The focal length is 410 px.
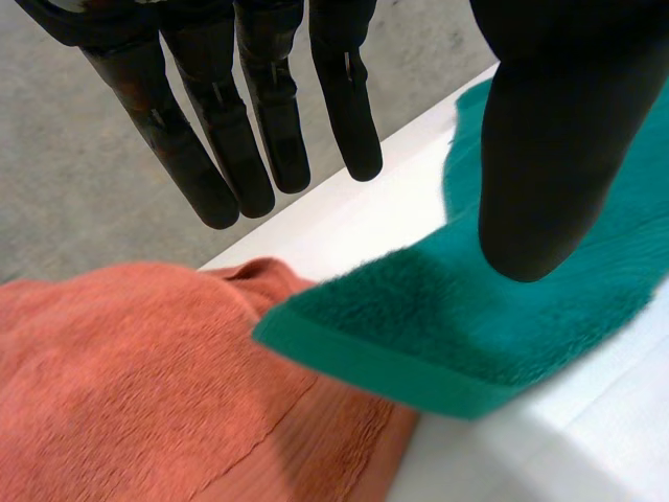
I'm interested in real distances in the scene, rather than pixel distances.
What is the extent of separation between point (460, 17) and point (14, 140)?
0.68m

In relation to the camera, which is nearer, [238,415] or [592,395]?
[592,395]

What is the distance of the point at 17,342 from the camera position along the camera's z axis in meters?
0.25

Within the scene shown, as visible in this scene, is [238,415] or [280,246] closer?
[238,415]

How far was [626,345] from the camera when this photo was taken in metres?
0.15

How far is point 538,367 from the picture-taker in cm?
15.9

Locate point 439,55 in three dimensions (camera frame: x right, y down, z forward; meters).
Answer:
(0.172, -0.328, 0.673)

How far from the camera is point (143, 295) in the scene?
0.26m

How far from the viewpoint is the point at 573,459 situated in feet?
0.43

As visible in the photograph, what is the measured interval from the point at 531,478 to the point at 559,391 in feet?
0.12

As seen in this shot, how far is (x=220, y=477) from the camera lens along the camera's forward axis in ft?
0.61

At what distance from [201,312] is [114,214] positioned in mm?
397

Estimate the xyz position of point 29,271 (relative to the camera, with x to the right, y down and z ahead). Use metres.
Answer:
(-0.415, 0.023, 0.552)

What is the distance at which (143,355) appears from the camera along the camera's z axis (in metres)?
0.23

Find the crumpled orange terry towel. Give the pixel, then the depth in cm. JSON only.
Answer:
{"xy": [137, 397], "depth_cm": 21.0}

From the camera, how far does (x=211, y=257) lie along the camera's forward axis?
2.054ft

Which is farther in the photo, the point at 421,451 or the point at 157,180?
the point at 157,180

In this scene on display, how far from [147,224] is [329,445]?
1.641 feet
